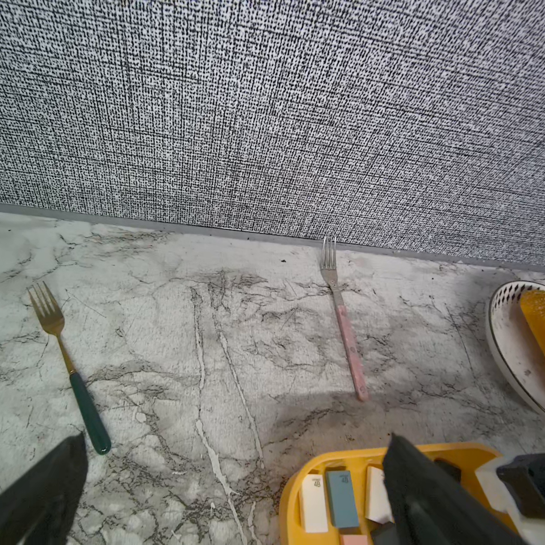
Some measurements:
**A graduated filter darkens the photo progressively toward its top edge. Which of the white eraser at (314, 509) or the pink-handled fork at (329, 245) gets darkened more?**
the pink-handled fork

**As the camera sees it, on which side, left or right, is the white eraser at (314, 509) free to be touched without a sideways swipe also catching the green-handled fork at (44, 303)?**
right

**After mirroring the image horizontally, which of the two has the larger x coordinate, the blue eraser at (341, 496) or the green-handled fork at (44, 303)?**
the green-handled fork

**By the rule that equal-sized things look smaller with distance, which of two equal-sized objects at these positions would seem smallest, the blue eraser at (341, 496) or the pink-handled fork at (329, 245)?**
the pink-handled fork

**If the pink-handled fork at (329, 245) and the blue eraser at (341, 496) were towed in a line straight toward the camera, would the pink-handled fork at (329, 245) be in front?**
no

